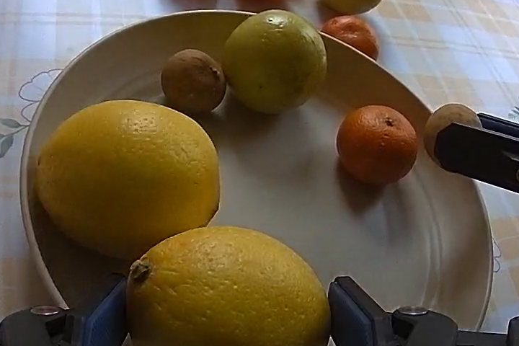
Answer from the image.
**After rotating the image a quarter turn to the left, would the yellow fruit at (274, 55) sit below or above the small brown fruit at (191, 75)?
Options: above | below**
above

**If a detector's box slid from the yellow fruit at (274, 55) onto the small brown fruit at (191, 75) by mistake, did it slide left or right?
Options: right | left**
left

